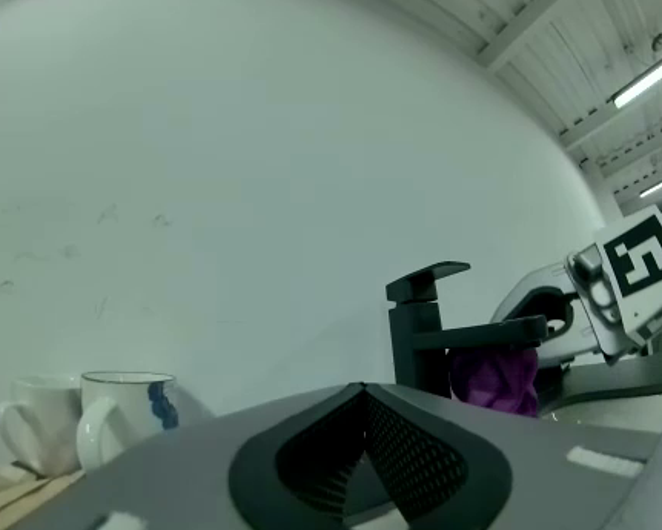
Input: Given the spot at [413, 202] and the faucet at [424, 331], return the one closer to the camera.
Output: The faucet at [424, 331]
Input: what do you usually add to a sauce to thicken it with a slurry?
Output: cornstarch mixed with cold water
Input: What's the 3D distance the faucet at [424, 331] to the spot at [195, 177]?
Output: Approximately 31.2 cm
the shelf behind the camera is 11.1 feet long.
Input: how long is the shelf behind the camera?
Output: the shelf is 11.1 feet long.
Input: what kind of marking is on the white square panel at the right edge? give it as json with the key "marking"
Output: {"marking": "black and white square fiducial tag"}
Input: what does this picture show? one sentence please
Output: a wrist or gripper camera view of a black faucet against a pale wall, with two mugs on the left and another robotic gripper on the right.
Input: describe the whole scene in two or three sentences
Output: a dark gripper sits at the bottom of the view, facing a plain pale wall with a few faint scuffs. two light-coloured mugs stand at the lower left, and a black faucet with something purple beneath its spout is right of centre. further right there's another robotic gripper with a tag on it, under a white beamed ceiling with strip lights.
